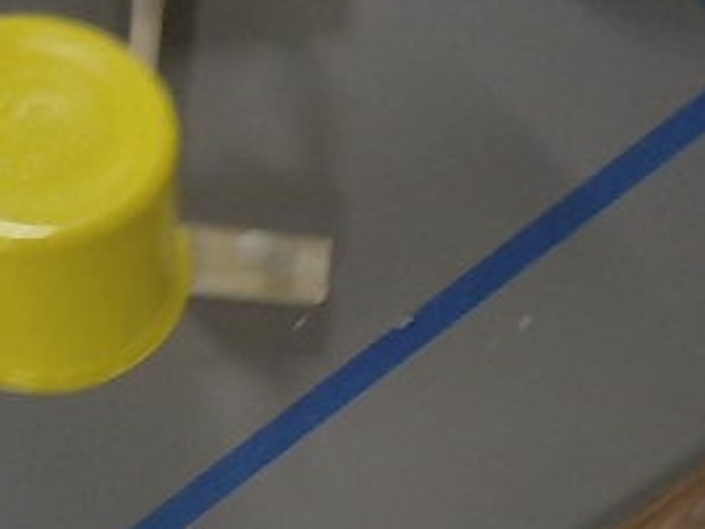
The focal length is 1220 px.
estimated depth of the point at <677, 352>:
35.6 centimetres.
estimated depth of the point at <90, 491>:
37.2 centimetres.
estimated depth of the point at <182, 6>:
38.6 centimetres.
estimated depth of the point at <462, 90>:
37.3 centimetres.
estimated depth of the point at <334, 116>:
37.6 centimetres.
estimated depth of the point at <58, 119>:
27.7 centimetres.
